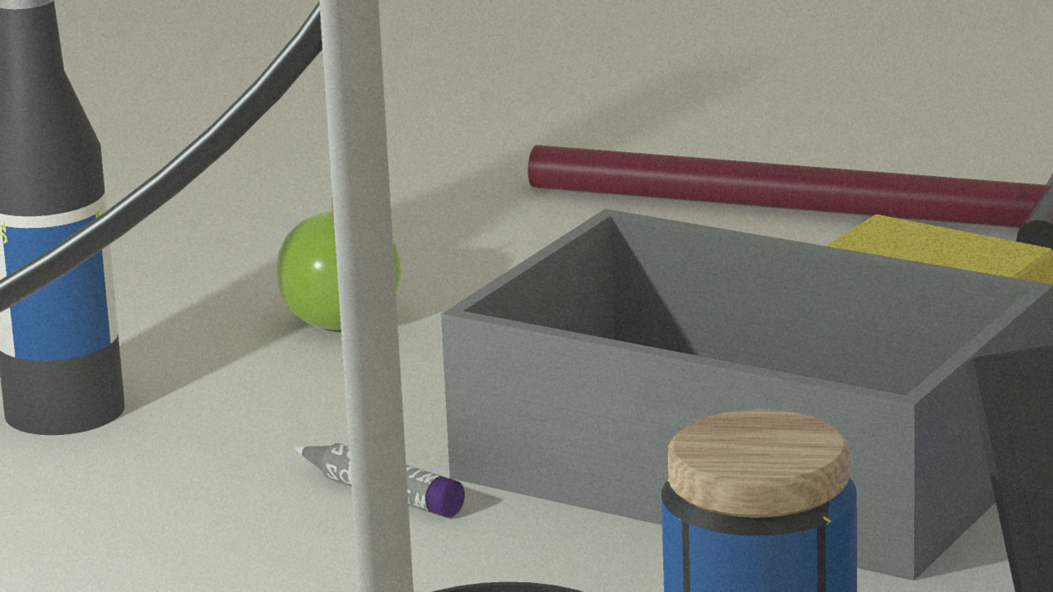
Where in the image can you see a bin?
(744, 312)

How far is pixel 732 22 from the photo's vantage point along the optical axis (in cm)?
223.4

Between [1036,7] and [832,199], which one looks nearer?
[832,199]

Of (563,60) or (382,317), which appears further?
(563,60)

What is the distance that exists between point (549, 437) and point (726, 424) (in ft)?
0.974

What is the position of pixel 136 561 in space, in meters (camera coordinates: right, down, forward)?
(-0.176, 0.120, 1.515)

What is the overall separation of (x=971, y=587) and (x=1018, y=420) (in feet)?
0.678

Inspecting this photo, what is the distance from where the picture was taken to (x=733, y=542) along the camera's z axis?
3.986ft

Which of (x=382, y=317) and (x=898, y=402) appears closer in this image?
(x=382, y=317)

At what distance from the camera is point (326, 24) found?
34.88 inches

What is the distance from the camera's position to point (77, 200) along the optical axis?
5.288 ft

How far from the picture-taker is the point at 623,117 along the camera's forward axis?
206.2cm

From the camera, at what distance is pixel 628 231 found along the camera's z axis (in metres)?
1.662

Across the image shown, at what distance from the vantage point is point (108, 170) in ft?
6.594

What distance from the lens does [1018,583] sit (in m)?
1.257

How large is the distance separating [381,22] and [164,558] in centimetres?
81.1

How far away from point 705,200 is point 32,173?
0.459 metres

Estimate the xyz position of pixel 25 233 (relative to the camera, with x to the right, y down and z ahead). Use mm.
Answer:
(-240, -30, 1610)
